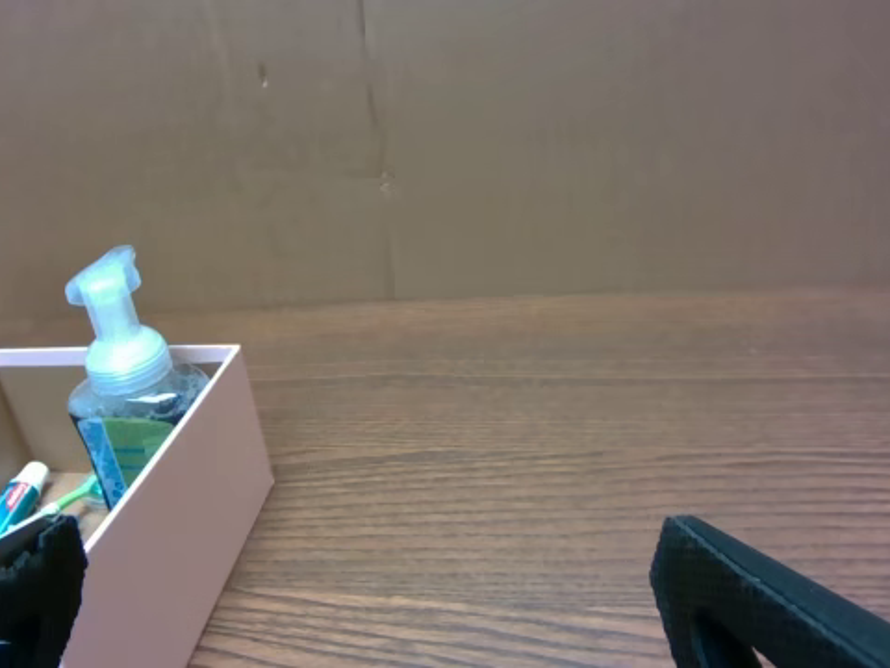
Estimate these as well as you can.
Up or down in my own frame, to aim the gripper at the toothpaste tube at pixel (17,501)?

Down

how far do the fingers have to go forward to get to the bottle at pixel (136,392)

19.8 cm

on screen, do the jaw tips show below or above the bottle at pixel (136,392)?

Below

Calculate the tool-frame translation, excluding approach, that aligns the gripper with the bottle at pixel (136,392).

Left: 11.7 cm, down: 8.7 cm

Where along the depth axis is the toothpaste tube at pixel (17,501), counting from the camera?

38.3 cm

